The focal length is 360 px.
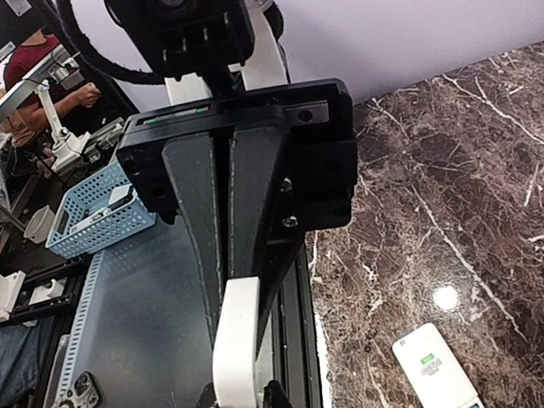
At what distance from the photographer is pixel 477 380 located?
1.019 ft

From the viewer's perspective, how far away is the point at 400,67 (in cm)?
70.3

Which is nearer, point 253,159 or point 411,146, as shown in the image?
point 253,159

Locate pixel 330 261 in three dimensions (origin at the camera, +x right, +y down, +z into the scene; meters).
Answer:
(0.083, 0.079, 0.495)

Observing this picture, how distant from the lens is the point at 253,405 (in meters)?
0.075

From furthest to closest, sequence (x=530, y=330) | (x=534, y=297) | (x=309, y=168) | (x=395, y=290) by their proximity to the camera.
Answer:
(x=395, y=290)
(x=534, y=297)
(x=530, y=330)
(x=309, y=168)

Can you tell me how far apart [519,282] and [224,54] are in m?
0.419

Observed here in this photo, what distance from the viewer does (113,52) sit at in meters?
0.631

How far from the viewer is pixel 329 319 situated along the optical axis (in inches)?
17.23

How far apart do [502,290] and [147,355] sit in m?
0.510

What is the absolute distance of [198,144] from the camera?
5.09 inches

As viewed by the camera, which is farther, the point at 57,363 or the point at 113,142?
the point at 113,142

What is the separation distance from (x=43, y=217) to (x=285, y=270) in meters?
2.967

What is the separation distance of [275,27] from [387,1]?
24.14 inches

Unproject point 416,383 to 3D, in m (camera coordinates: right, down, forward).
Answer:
(0.158, 0.189, 0.333)

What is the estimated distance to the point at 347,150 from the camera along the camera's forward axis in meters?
0.151

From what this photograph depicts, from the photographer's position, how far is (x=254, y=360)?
79mm

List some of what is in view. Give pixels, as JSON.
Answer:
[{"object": "blue basket", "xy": [99, 212]}]
